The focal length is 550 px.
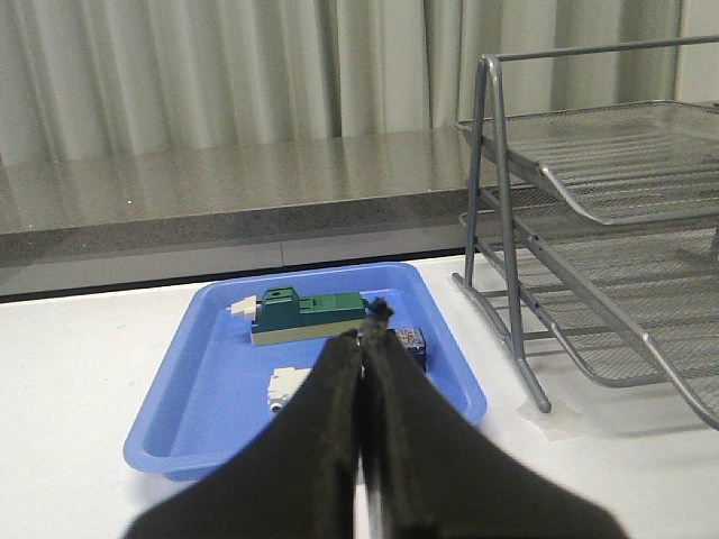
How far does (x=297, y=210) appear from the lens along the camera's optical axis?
28.86 inches

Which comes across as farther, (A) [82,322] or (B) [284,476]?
(A) [82,322]

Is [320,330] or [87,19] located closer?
[320,330]

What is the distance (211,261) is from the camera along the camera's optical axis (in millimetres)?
752

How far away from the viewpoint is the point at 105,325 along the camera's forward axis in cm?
65.0

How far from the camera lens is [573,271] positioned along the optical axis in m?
0.368

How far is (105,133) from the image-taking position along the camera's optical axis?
1.272 meters

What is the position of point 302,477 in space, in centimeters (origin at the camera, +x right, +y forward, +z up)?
(-0.7, 6.8, -2.9)

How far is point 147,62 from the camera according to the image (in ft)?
3.986

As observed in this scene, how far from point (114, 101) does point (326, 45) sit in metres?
0.488

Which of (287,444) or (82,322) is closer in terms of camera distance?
(287,444)

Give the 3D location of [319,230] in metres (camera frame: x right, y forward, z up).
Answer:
(-0.056, 0.749, 0.019)

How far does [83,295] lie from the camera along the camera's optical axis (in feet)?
2.474

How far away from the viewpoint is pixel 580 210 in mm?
374

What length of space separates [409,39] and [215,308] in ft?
2.665

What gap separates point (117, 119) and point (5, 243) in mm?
610

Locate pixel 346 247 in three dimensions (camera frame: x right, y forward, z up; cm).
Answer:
(-1.9, 76.4, -0.4)

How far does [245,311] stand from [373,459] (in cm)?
47.7

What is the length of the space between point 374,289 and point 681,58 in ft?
3.396

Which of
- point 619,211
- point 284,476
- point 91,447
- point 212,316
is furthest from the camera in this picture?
point 212,316

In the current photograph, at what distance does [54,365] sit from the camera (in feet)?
1.874

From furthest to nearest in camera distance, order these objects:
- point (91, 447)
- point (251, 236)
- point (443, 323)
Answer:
1. point (251, 236)
2. point (443, 323)
3. point (91, 447)

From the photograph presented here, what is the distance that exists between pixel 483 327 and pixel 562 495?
52.6cm
